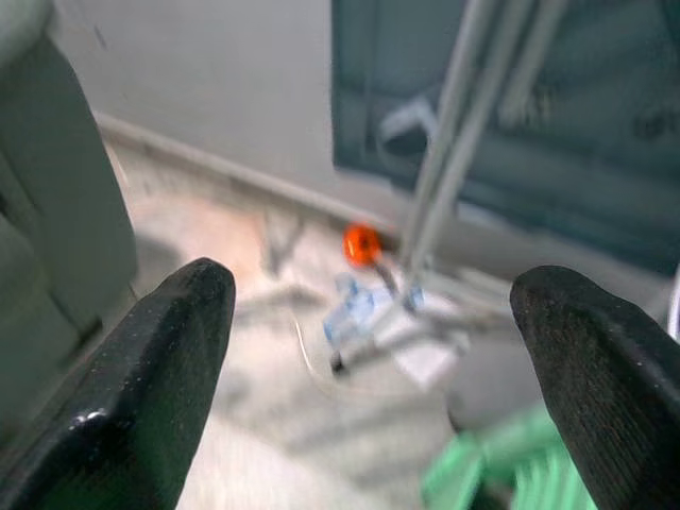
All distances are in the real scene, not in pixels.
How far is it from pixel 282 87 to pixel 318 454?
696 mm

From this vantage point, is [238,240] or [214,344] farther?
[238,240]

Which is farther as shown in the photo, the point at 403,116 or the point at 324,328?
the point at 324,328

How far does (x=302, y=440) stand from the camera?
0.786 m

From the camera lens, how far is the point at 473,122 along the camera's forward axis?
22.84 inches

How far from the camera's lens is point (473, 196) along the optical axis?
2.480ft

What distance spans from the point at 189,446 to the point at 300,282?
928 millimetres

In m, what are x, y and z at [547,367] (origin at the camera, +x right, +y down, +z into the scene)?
(0.041, 0.024, 0.086)

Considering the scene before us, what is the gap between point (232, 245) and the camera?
1.065m

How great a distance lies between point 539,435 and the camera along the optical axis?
40.1 cm

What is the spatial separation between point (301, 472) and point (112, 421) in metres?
0.789

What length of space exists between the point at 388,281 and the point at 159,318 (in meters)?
0.953

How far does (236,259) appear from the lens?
1037 millimetres

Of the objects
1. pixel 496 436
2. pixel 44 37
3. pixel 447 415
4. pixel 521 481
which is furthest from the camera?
pixel 447 415

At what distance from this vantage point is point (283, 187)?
3.560 ft

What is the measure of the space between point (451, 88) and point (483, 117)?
0.213 feet

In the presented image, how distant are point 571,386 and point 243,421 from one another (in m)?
0.811

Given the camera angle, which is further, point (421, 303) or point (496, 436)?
point (421, 303)

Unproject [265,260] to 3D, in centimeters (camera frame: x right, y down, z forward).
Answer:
(-17.7, 3.6, 103.8)

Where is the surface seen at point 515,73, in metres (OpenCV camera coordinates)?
(0.212, -0.207, 0.535)

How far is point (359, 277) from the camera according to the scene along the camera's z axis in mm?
1016

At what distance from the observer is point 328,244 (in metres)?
1.078

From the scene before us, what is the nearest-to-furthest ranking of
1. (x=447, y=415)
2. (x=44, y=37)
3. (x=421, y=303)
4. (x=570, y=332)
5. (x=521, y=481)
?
(x=570, y=332) < (x=521, y=481) < (x=44, y=37) < (x=447, y=415) < (x=421, y=303)
